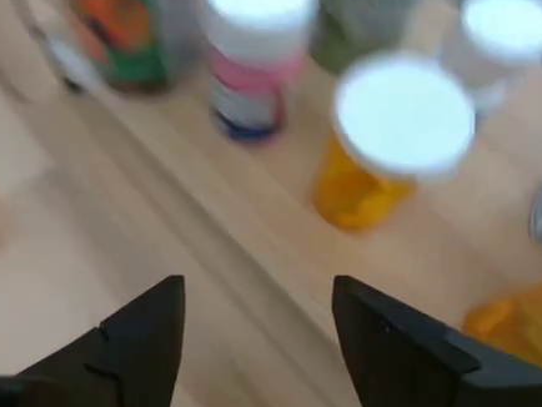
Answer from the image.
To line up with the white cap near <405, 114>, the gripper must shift right.
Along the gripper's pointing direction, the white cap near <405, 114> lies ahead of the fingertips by 0.042 metres.
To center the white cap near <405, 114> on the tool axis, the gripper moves 0.049 metres right and 0.042 metres up.
